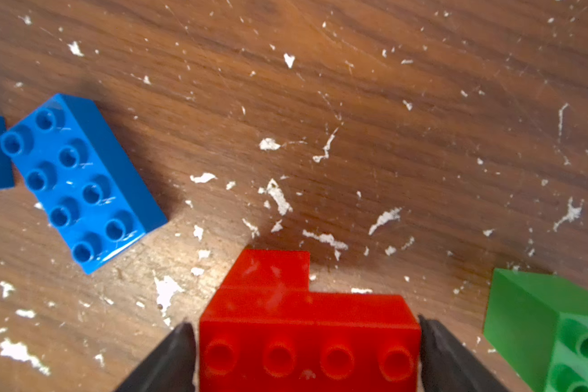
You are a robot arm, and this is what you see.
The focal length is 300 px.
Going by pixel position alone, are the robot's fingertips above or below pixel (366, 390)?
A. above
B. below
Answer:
A.
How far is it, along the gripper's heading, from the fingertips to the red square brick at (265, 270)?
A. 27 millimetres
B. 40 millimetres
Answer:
A.
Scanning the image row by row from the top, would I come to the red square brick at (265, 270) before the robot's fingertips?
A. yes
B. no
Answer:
A.
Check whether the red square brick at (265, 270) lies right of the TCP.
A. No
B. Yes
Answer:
A.
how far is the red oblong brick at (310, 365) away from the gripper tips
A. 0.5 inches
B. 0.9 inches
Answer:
A.
